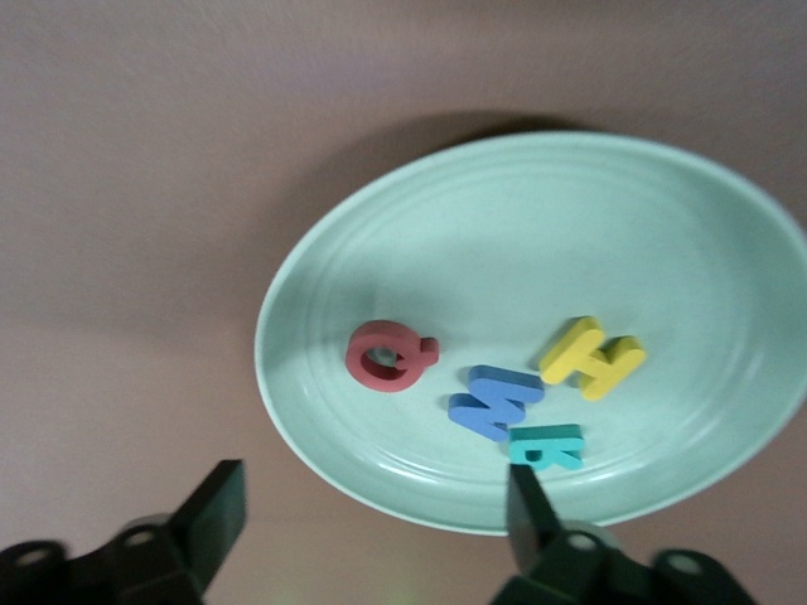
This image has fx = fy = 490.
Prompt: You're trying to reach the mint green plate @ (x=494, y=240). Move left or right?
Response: right

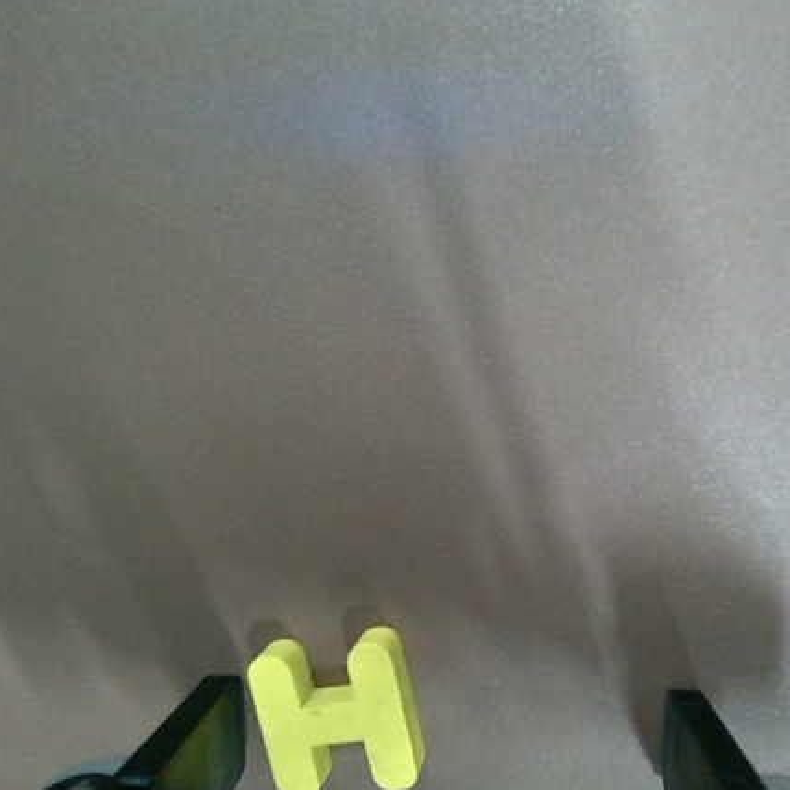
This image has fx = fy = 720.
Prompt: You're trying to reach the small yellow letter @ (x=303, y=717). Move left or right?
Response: left

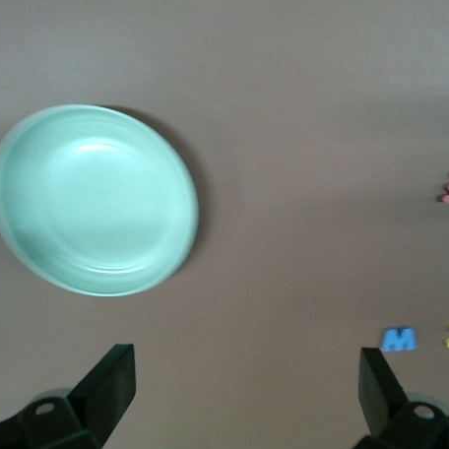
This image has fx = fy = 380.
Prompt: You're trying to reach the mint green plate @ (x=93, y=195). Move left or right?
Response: left

